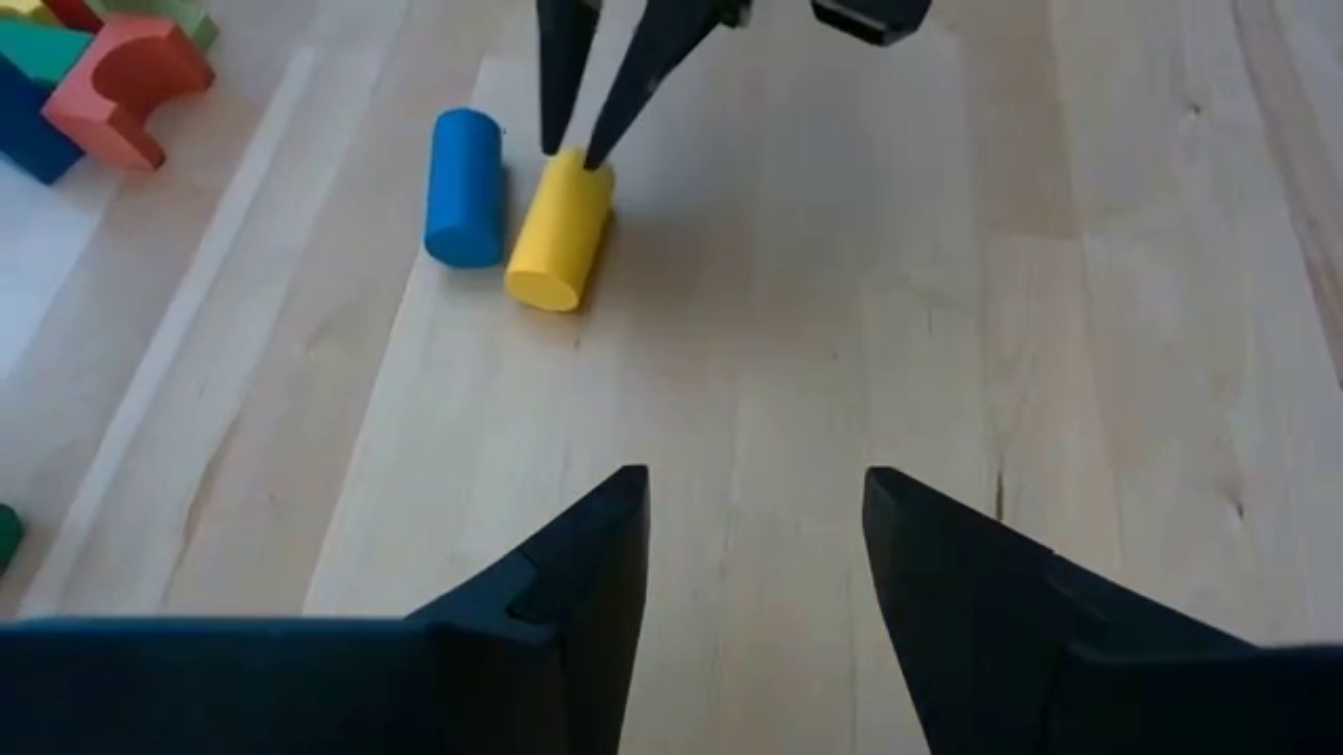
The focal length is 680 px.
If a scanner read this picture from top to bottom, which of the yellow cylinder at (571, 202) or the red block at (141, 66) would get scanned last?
the yellow cylinder

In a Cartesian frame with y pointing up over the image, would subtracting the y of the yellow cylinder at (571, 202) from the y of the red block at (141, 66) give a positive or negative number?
positive

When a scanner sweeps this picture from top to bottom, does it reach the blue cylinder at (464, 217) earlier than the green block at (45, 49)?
no

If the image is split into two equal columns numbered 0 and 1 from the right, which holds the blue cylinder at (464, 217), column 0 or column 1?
column 1

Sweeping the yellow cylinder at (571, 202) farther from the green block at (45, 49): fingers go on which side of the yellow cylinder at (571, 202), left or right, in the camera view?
left

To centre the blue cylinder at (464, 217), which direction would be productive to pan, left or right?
left

